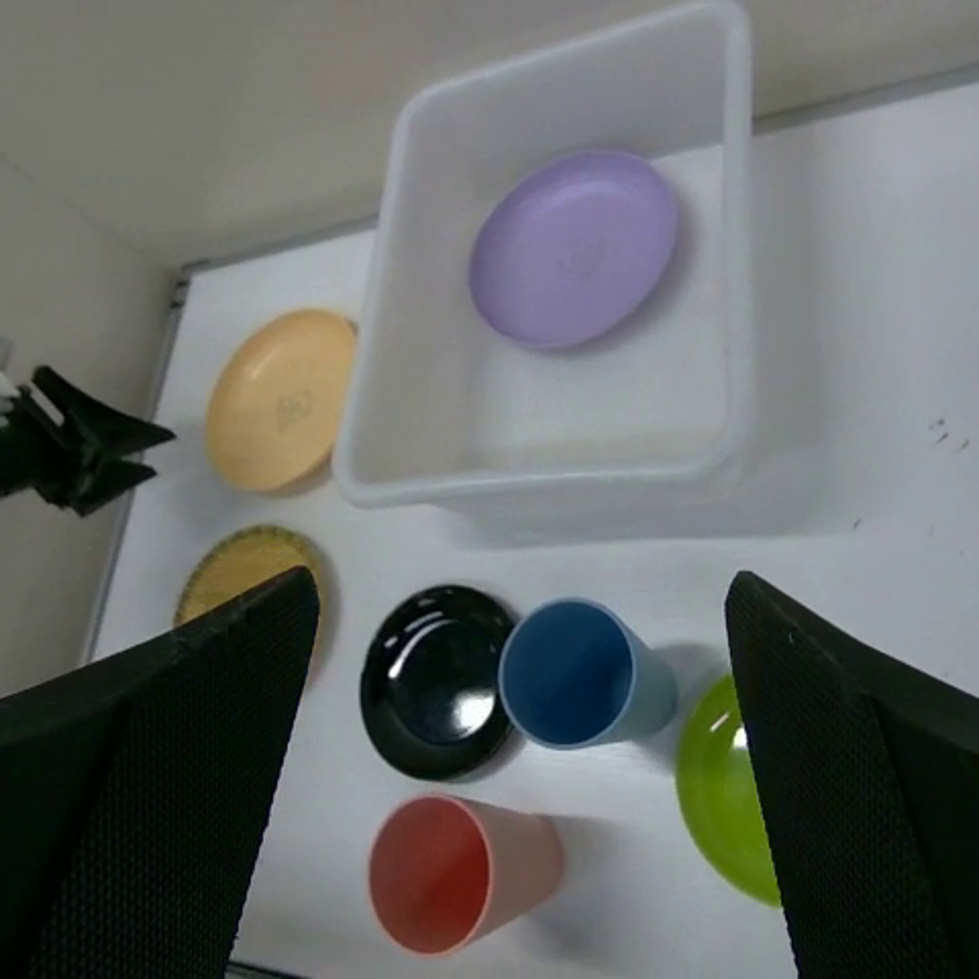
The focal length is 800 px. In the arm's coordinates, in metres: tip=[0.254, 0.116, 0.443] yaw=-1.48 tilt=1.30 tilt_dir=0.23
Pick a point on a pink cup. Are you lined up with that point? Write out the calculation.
Pink cup: pixel (457, 865)
Where the gripper would land, going straight down: (841, 751)
Error right in the image: about -0.241 m
Error up in the image: about -0.069 m
Image right, in the arm's axes = (cos(yaw), sin(yaw)) = (cos(-1.48), sin(-1.48)) = (0.091, -0.996)
Image up, in the arm's axes = (-sin(yaw), cos(yaw)) = (0.996, 0.091)
Move = error right * image right + error up * image up = -0.241 * (0.091, -0.996) + (-0.069) * (0.996, 0.091) = (-0.091, 0.234) m
New position = tip + move = (0.254, 0.116) + (-0.091, 0.234) = (0.163, 0.350) m
Length of the move = sqrt((-0.091)^2 + 0.234^2) = 0.251 m
Lined up (within 0.02 m)? 0.251 >= 0.02, so no
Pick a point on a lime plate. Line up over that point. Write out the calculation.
Lime plate: pixel (716, 776)
Where the gripper would land, going straight down: (841, 751)
Error right in the image: about -0.079 m
Error up in the image: about -0.014 m
Image right, in the arm's axes = (cos(yaw), sin(yaw)) = (cos(-1.48), sin(-1.48)) = (0.091, -0.996)
Image up, in the arm's axes = (-sin(yaw), cos(yaw)) = (0.996, 0.091)
Move = error right * image right + error up * image up = -0.079 * (0.091, -0.996) + (-0.014) * (0.996, 0.091) = (-0.021, 0.077) m
New position = tip + move = (0.254, 0.116) + (-0.021, 0.077) = (0.233, 0.193) m
Length of the move = sqrt((-0.021)^2 + 0.077^2) = 0.080 m
Lined up to begin with (within 0.02 m)? 0.080 >= 0.02, so no
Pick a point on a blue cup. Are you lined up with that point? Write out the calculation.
Blue cup: pixel (584, 684)
Where the gripper would land, going straight down: (841, 751)
Error right in the image: about -0.158 m
Error up in the image: about 0.045 m
Image right, in the arm's axes = (cos(yaw), sin(yaw)) = (cos(-1.48), sin(-1.48)) = (0.091, -0.996)
Image up, in the arm's axes = (-sin(yaw), cos(yaw)) = (0.996, 0.091)
Move = error right * image right + error up * image up = -0.158 * (0.091, -0.996) + 0.045 * (0.996, 0.091) = (0.030, 0.161) m
New position = tip + move = (0.254, 0.116) + (0.030, 0.161) = (0.284, 0.277) m
Length of the move = sqrt(0.030^2 + 0.161^2) = 0.164 m
Lined up (within 0.02 m)? 0.164 >= 0.02, so no
